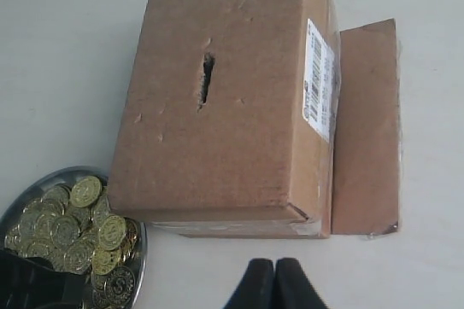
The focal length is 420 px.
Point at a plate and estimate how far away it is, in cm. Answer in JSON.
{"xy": [138, 267], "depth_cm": 37.3}
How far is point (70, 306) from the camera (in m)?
0.358
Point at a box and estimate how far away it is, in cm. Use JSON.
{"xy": [223, 113], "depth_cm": 27.4}
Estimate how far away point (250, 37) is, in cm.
28.8
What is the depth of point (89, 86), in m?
0.488
